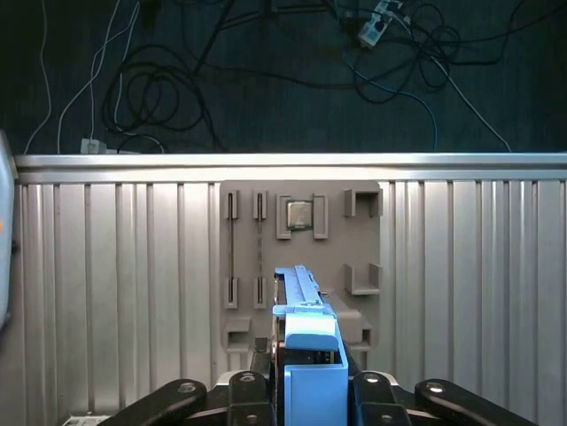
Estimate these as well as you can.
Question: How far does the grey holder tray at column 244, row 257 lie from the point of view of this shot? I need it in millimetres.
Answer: Approx. 451 mm.

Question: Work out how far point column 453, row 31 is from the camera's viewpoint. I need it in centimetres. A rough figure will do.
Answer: Approx. 132 cm.

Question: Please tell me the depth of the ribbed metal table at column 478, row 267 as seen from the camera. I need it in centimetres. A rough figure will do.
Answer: Approx. 47 cm.

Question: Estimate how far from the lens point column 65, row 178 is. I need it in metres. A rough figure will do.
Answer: Approx. 0.45 m.

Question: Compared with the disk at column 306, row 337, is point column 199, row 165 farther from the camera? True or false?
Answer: True.

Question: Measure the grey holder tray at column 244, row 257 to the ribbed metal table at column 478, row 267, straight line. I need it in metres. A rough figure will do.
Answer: Approx. 0.32 m.

